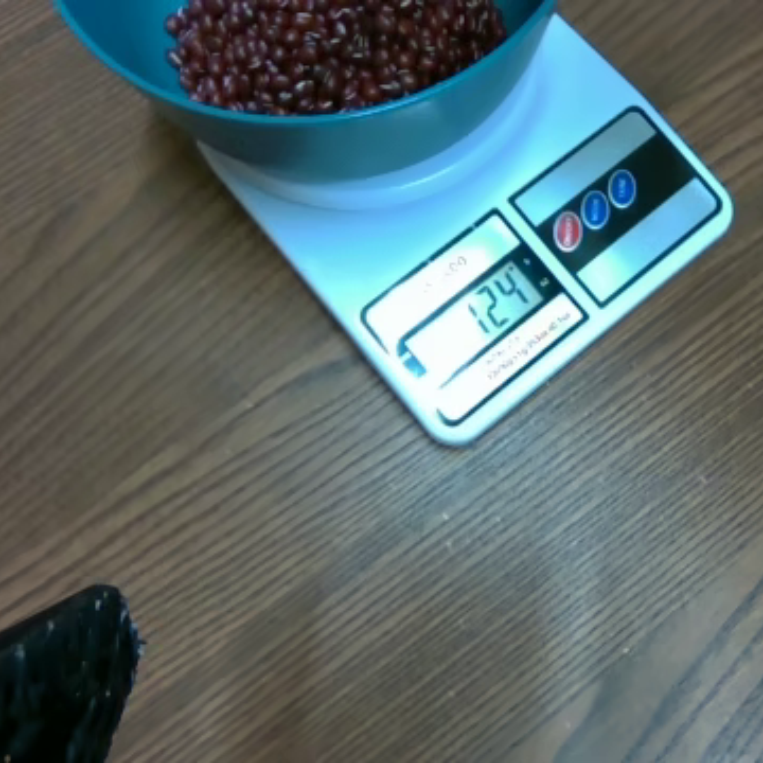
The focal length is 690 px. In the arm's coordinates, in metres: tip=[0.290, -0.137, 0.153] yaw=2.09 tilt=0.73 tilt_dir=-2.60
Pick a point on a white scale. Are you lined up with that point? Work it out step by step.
White scale: at (475, 257)
Where the gripper would land if lowered straight down: (475, 598)
Offset right in the picture: about -0.001 m
Offset up in the picture: about 0.124 m
Picture right, in the arm's axes = (cos(yaw), sin(yaw)) = (cos(2.09), sin(2.09)) = (-0.496, 0.868)
Picture up, in the arm's axes = (-sin(yaw), cos(yaw)) = (-0.868, -0.496)
Move = offset right * picture right + offset up * picture up = -0.001 * (-0.496, 0.868) + 0.124 * (-0.868, -0.496) = (-0.107, -0.062) m
Target = tip + move = (0.290, -0.137) + (-0.107, -0.062) = (0.183, -0.199) m
Length of the move = sqrt((-0.107)^2 + (-0.062)^2) = 0.124 m
Lined up (within 0.02 m)? 0.124 >= 0.02, so no
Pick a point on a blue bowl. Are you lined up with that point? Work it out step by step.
Blue bowl: at (325, 147)
Where the gripper would land if lowered straight down: (475, 598)
Offset right in the picture: about -0.044 m
Offset up in the picture: about 0.127 m
Picture right, in the arm's axes = (cos(yaw), sin(yaw)) = (cos(2.09), sin(2.09)) = (-0.496, 0.868)
Picture up, in the arm's axes = (-sin(yaw), cos(yaw)) = (-0.868, -0.496)
Move = offset right * picture right + offset up * picture up = -0.044 * (-0.496, 0.868) + 0.127 * (-0.868, -0.496) = (-0.088, -0.101) m
Target = tip + move = (0.290, -0.137) + (-0.088, -0.101) = (0.202, -0.238) m
Length of the move = sqrt((-0.088)^2 + (-0.101)^2) = 0.134 m
Lined up (within 0.02 m)? 0.134 >= 0.02, so no
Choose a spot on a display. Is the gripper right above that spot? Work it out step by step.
Display: at (503, 297)
Where the gripper would land if lowered straight down: (475, 598)
Offset right in the picture: about 0.010 m
Offset up in the picture: about 0.108 m
Picture right, in the arm's axes = (cos(yaw), sin(yaw)) = (cos(2.09), sin(2.09)) = (-0.496, 0.868)
Picture up, in the arm's axes = (-sin(yaw), cos(yaw)) = (-0.868, -0.496)
Move = offset right * picture right + offset up * picture up = 0.010 * (-0.496, 0.868) + 0.108 * (-0.868, -0.496) = (-0.099, -0.045) m
Target = tip + move = (0.290, -0.137) + (-0.099, -0.045) = (0.191, -0.182) m
Length of the move = sqrt((-0.099)^2 + (-0.045)^2) = 0.109 m
Lined up (within 0.02 m)? 0.109 >= 0.02, so no
